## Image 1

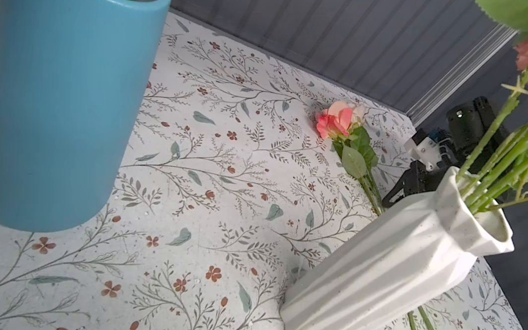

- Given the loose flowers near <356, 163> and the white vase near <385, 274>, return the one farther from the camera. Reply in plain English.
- The loose flowers is the farther one.
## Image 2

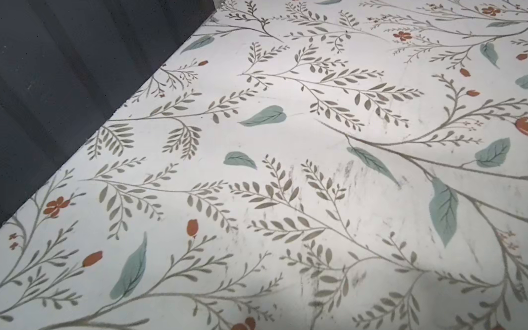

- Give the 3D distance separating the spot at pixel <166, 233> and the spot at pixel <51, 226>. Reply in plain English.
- They're about 6.7 centimeters apart.
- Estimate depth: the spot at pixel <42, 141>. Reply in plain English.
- Approximately 29.6 centimeters.
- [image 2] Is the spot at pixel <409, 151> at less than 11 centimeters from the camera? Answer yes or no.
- No
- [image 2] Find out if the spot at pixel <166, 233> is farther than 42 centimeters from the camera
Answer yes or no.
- No
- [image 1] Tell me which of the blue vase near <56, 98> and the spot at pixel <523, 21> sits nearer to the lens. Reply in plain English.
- The nearer one is the spot at pixel <523, 21>.
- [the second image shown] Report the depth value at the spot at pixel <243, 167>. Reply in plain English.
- I'd say 21.2 centimeters.
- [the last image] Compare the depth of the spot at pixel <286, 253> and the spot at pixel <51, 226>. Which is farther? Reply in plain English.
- The spot at pixel <51, 226> is deeper.
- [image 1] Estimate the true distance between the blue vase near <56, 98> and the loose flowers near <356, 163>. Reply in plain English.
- About 48.3 centimeters apart.
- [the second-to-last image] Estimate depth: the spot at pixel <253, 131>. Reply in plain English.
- That's 53.5 centimeters.
